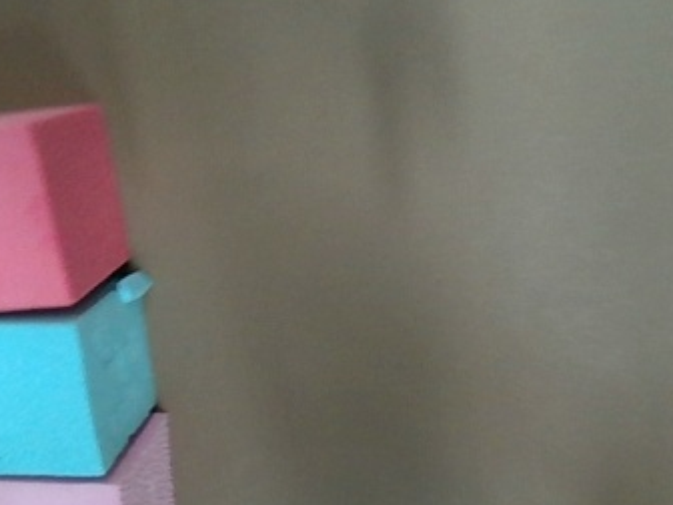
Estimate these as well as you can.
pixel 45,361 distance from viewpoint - 10.6 inches
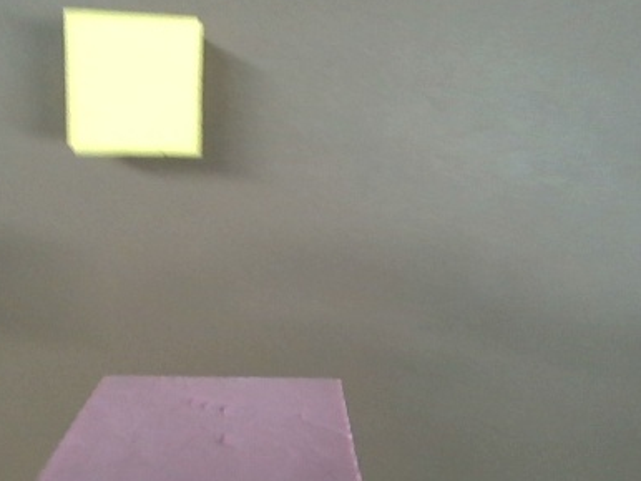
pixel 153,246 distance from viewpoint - 14.7 inches
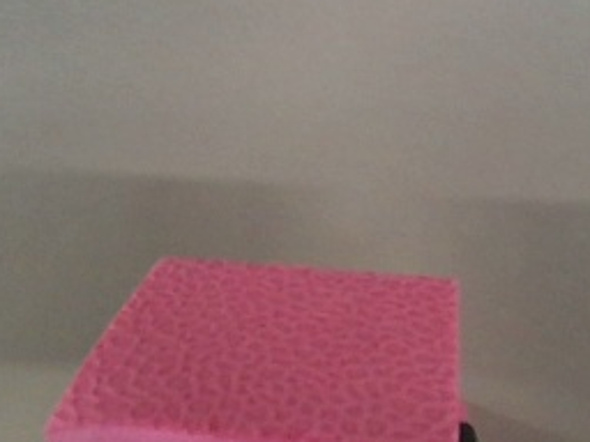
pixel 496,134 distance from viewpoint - 10.4 inches
